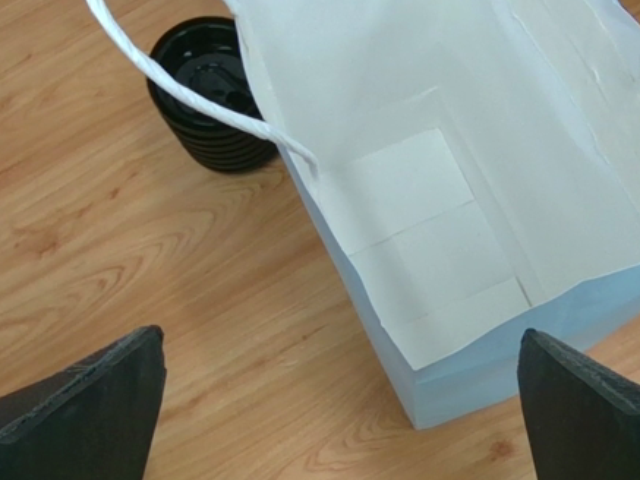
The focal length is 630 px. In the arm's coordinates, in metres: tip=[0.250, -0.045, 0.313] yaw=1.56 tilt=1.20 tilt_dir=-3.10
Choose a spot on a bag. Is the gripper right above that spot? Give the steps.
Bag: pixel (435, 72)
Where the gripper would land: (403, 433)
Offset right in the image ≈ 0.030 m
Offset up in the image ≈ 0.234 m
Image right, in the arm's axes = (cos(yaw), sin(yaw)) = (cos(1.56), sin(1.56)) = (0.011, 1.000)
Image up, in the arm's axes = (-sin(yaw), cos(yaw)) = (-1.000, 0.011)
Move = offset right * image right + offset up * image up = 0.030 * (0.011, 1.000) + 0.234 * (-1.000, 0.011) = (-0.234, 0.033) m
Target = tip + move = (0.250, -0.045) + (-0.234, 0.033) = (0.016, -0.012) m
Distance to move = sqrt((-0.234)^2 + 0.033^2) = 0.236 m
Lined up (within 0.02 m)? 0.236 >= 0.02, so no
